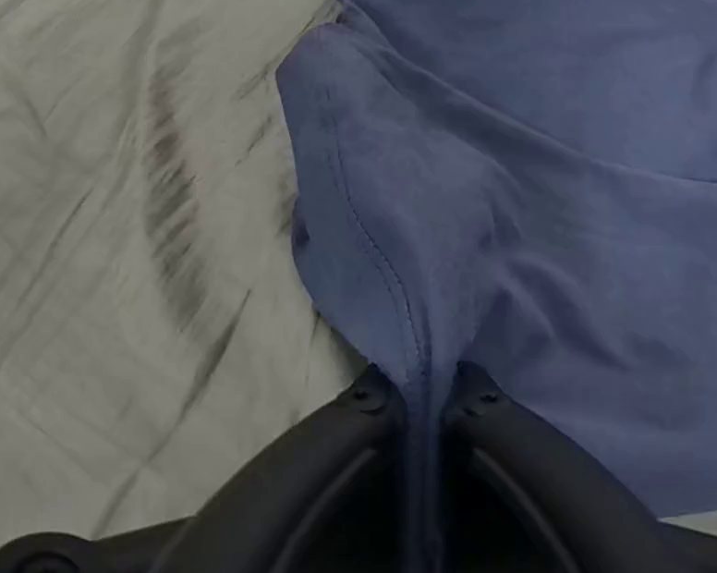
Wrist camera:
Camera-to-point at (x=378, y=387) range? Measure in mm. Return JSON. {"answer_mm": 105}
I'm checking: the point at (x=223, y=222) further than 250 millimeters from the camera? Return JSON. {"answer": false}
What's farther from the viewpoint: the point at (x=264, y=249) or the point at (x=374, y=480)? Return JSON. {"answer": "point at (x=264, y=249)"}
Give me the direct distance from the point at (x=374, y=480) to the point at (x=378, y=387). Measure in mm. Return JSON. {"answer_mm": 22}
